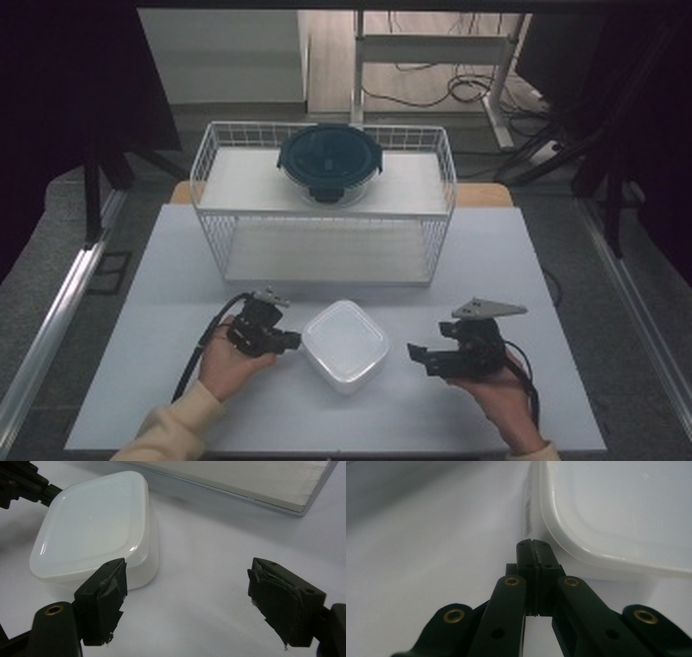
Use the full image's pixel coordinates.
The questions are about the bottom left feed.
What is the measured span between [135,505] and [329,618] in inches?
6.30

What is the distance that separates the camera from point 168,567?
20.1 cm

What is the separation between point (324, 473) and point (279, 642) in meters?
0.15

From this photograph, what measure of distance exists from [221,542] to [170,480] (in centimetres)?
14.1

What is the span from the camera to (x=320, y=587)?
157 mm

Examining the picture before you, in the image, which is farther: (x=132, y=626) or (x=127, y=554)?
(x=132, y=626)

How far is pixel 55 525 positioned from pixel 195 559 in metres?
0.15

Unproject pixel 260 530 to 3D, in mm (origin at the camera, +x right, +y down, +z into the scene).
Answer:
(99, -33, 198)

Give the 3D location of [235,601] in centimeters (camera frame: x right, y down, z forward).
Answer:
(6.0, 3.9, 16.7)

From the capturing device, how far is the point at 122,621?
7.13 inches

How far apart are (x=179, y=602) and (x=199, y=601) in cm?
2.0

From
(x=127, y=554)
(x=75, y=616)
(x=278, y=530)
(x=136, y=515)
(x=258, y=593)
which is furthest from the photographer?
(x=278, y=530)

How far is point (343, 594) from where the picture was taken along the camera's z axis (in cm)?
15.0

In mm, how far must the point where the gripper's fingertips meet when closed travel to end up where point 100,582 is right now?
56

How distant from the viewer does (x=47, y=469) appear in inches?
14.79

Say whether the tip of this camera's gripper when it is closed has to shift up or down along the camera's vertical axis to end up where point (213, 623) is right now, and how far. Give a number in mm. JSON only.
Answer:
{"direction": "down", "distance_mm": 51}

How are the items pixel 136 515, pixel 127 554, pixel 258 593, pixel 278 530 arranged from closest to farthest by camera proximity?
pixel 258 593 < pixel 127 554 < pixel 136 515 < pixel 278 530

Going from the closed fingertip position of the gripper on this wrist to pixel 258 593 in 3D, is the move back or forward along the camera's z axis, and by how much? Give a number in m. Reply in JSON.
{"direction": "back", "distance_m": 0.022}

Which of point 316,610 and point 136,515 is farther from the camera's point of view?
point 136,515

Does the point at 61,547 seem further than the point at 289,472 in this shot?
No

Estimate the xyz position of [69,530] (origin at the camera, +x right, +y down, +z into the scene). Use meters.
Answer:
(-0.103, -0.029, 0.175)

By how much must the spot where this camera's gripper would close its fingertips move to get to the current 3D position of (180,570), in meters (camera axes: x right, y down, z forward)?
(0.000, 0.004, 0.083)

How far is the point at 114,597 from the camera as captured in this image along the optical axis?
0.08 metres

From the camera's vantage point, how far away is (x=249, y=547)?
19.1 centimetres

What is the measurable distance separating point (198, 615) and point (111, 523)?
12.0 centimetres

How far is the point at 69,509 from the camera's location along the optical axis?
0.19m

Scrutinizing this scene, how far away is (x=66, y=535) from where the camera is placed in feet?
0.56
